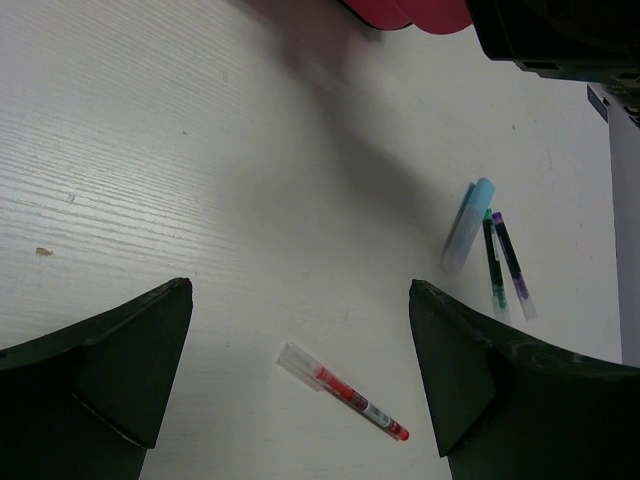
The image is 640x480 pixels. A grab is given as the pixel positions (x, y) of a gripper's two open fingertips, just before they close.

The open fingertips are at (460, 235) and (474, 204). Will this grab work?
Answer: No

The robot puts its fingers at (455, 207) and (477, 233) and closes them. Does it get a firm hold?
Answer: Yes

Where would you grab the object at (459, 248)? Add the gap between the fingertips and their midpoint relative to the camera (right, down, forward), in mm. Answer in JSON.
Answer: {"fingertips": [[452, 195], [484, 230]], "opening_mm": 67, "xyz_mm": [166, -31, 414]}

